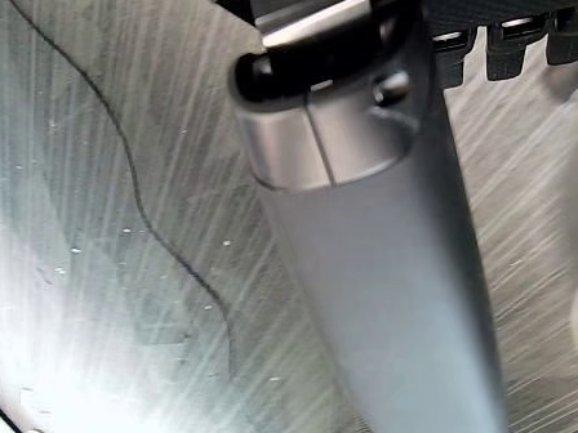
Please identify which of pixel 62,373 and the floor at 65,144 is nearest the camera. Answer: The floor at 65,144.
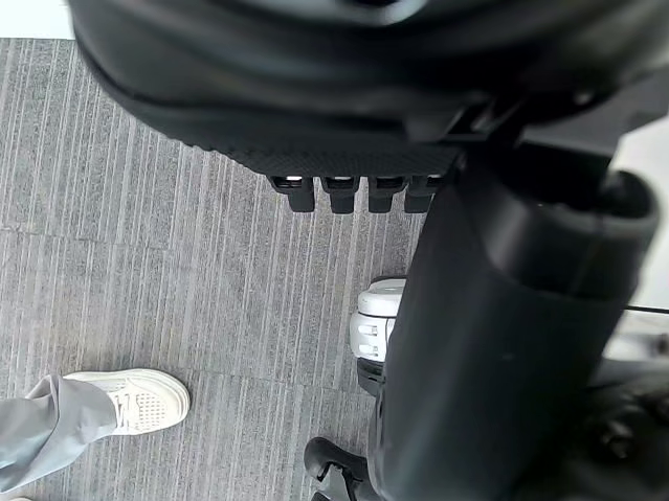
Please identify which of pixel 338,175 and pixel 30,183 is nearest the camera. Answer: Pixel 338,175.
